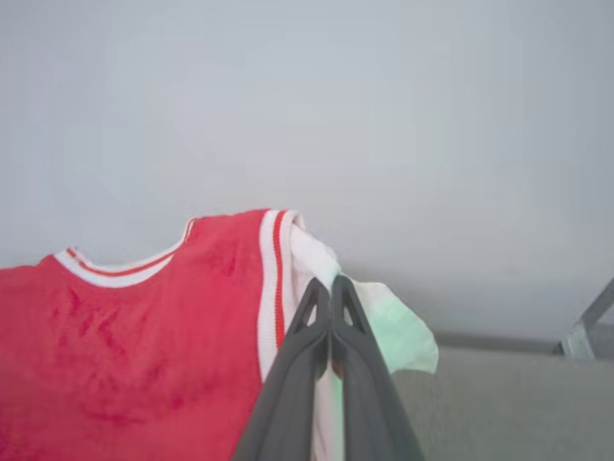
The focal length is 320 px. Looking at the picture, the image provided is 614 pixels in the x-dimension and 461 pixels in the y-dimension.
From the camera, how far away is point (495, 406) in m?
0.245

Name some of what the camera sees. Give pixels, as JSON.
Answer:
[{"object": "garment", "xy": [109, 346]}, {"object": "metal frame bar", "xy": [597, 314]}]

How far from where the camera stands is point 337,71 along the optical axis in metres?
0.222

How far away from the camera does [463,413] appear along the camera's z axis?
0.804 ft

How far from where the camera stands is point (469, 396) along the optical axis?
0.254 metres

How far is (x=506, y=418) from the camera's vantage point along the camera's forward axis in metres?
0.238

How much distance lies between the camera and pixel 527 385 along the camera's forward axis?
0.254 metres

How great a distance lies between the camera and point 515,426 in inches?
9.12
